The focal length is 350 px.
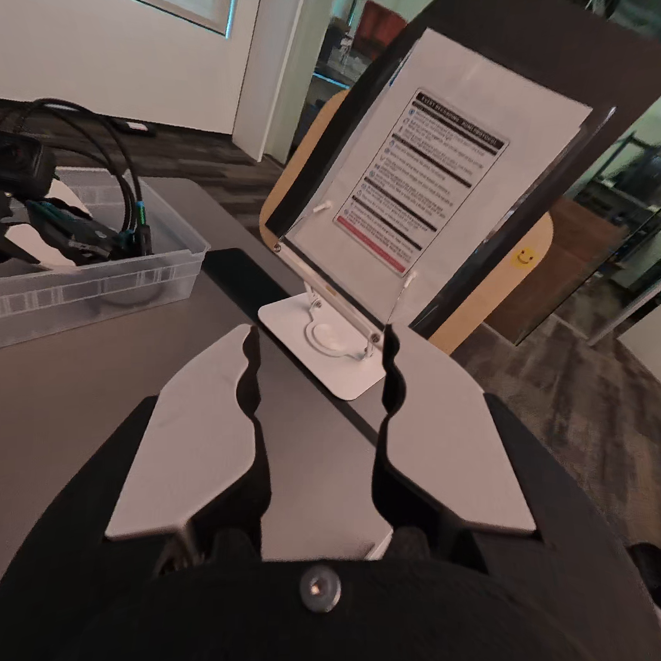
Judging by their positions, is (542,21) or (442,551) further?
(542,21)

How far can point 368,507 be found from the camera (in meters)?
0.415

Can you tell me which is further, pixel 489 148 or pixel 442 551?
pixel 489 148

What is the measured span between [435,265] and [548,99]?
0.187m

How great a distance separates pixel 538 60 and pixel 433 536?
48.6 cm

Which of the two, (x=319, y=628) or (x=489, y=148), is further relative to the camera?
(x=489, y=148)

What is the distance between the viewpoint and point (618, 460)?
6.806ft

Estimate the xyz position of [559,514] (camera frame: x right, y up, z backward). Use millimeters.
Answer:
(42, -34, -63)

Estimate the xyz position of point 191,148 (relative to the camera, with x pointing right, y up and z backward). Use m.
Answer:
(-1.156, 1.490, -2.925)

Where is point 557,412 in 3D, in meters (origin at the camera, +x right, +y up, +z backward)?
(1.432, -0.531, -2.193)

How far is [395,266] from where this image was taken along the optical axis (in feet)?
1.435

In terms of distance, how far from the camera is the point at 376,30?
3.435 metres

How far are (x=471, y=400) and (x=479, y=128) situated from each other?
0.401 meters

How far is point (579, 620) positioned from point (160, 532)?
6.7cm

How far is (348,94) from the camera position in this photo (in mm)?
461

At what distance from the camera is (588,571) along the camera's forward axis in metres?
0.054

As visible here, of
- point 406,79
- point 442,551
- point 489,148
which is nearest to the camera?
point 442,551

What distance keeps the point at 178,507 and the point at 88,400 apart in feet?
1.282

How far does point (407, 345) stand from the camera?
0.368 feet

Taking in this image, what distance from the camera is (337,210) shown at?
0.471m

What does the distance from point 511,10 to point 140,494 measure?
1.908ft

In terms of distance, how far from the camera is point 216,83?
3035mm

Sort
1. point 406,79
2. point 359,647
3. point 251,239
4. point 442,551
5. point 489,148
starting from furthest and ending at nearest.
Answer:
point 251,239, point 406,79, point 489,148, point 442,551, point 359,647
